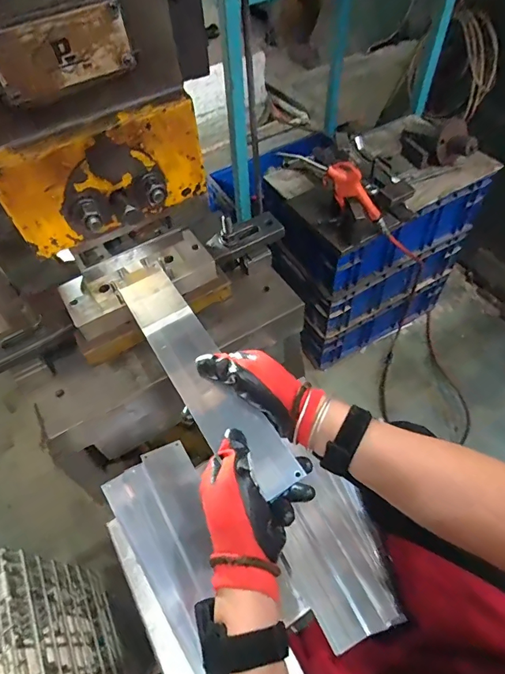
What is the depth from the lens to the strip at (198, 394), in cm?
45.6
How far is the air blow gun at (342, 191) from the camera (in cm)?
80.7
